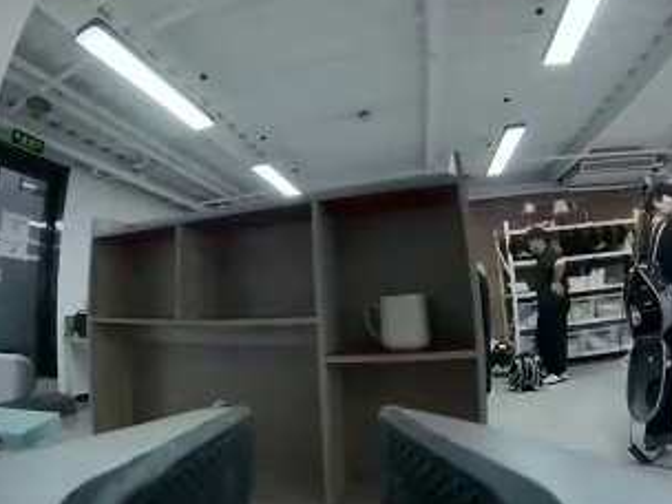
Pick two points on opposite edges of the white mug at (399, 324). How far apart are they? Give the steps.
Actual size ≈ 9.2 cm
Opposite edges: (399, 295), (399, 350)
Size in pixels = 350 − 295 = 55 px
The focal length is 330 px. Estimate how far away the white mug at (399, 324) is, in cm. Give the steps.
Distance from the camera = focal length × actual size ÷ size in pixels = 330 × 9.2 ÷ 55 = 55.2 cm
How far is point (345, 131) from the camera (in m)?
3.420
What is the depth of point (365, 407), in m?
0.630
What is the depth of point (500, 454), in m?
0.062
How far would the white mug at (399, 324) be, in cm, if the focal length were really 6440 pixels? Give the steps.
Distance from the camera = focal length × actual size ÷ size in pixels = 6440 × 9.2 ÷ 55 = 1077.2 cm
